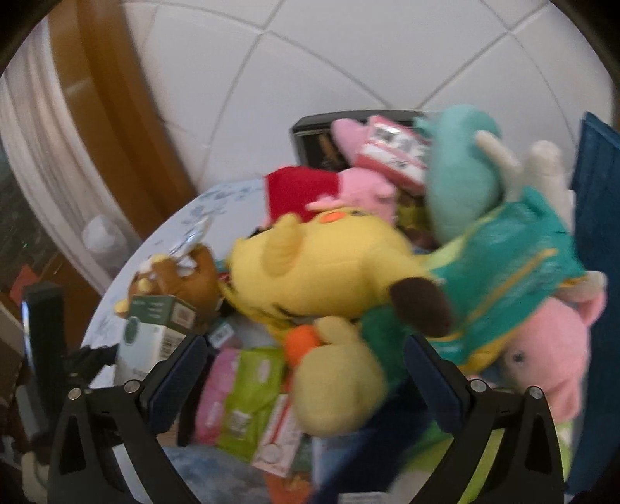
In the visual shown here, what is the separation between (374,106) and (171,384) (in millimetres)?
610

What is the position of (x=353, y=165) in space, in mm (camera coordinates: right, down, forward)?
(72, -145, 322)

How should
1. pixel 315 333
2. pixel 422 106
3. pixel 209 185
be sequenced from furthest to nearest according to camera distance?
pixel 209 185 > pixel 422 106 > pixel 315 333

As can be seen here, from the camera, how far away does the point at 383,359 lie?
0.597 ft

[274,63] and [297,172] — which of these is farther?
[274,63]

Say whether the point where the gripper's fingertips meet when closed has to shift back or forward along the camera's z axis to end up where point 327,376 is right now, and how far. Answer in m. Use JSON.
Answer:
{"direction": "forward", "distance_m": 0.033}

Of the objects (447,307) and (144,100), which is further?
(144,100)

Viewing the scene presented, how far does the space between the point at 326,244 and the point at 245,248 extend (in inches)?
4.30

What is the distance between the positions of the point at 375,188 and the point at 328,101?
1.171 feet

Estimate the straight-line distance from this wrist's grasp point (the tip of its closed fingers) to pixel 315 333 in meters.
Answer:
0.089

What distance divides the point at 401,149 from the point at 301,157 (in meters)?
0.248

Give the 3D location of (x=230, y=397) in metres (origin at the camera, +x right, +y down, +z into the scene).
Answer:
(-0.091, 0.161, 0.250)

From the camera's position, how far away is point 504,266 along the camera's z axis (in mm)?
104

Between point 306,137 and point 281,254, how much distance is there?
31.8 centimetres

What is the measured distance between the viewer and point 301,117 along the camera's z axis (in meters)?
0.534

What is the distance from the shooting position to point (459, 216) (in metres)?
0.233

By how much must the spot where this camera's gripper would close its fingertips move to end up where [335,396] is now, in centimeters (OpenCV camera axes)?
(2.1, 5.6, 2.2)

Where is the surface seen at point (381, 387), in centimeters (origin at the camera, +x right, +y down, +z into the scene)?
(6.3, 10.0, 17.1)

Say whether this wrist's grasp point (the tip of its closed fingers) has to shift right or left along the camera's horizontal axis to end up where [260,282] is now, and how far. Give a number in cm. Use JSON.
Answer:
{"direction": "left", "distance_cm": 4.9}

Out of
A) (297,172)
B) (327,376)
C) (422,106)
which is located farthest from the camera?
(422,106)

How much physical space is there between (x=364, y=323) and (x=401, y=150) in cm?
23.3

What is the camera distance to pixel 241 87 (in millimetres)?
496

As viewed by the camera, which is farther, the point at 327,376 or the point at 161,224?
the point at 161,224

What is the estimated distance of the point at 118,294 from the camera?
0.490 metres

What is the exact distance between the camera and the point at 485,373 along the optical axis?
0.150 metres

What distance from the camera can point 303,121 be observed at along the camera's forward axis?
0.450m

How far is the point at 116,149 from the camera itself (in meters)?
0.578
